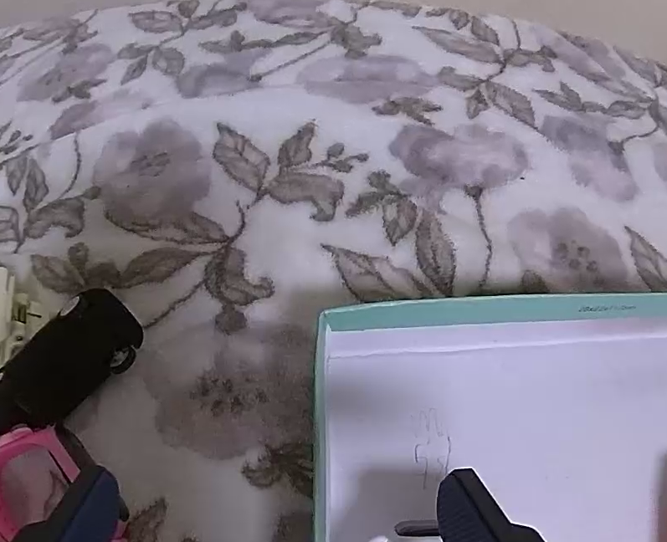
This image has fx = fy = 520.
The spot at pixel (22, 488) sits 162 mm from the camera.
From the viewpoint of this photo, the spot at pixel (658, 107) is 276 mm away.
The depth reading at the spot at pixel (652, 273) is 211 mm.
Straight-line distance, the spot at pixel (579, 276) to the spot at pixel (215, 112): 197 mm.
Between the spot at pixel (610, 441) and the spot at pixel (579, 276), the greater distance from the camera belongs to the spot at pixel (579, 276).
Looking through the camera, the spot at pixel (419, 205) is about 228 mm away.
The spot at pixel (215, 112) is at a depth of 262 mm.
